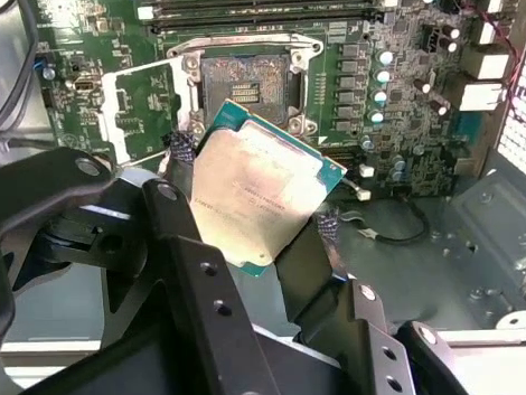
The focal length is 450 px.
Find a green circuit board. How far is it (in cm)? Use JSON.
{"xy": [284, 40], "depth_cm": 28.7}
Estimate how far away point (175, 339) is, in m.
0.07
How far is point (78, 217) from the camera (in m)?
0.10
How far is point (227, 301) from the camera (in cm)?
8.0
